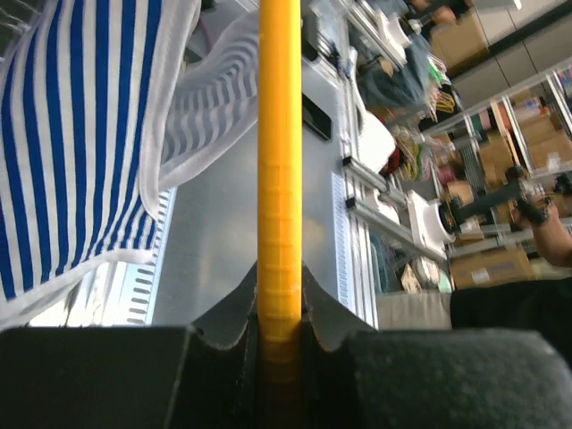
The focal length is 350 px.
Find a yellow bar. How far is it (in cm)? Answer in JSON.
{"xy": [281, 42], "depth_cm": 9.0}
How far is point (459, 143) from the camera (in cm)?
387.7
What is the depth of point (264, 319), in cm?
8.9
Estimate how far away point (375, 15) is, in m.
1.286
